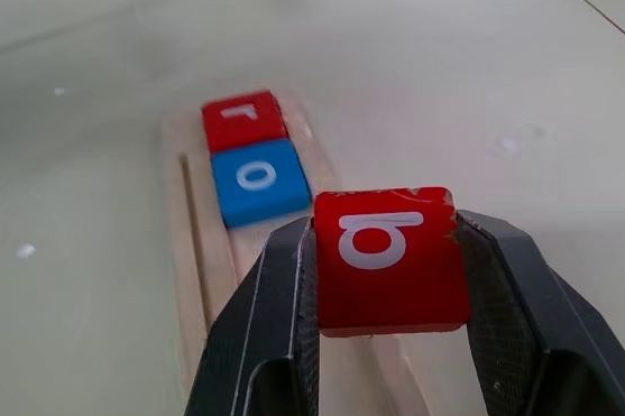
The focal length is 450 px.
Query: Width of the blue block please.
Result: Around 3.2 cm
